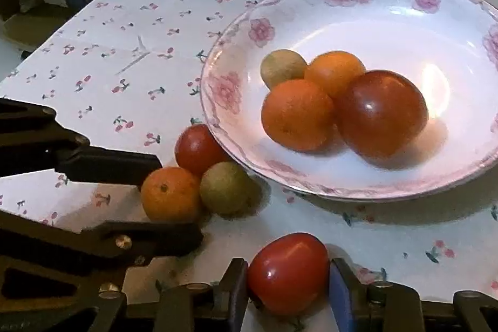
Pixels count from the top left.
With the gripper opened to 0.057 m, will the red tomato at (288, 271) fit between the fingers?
Yes

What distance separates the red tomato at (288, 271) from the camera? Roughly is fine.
I'd estimate 0.13 m.

